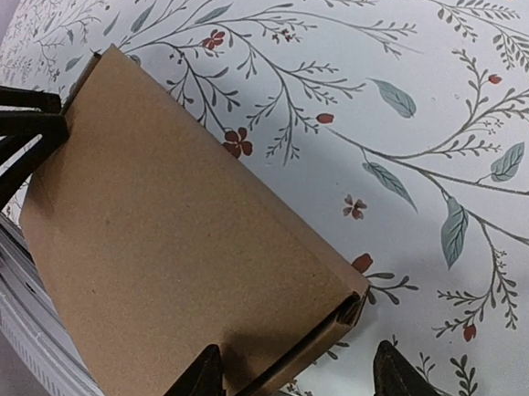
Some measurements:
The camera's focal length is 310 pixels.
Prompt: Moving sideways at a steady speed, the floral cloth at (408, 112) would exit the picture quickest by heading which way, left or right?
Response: right

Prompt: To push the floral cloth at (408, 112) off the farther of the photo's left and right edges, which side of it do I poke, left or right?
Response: right

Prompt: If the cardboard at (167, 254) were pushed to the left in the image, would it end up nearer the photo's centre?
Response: no

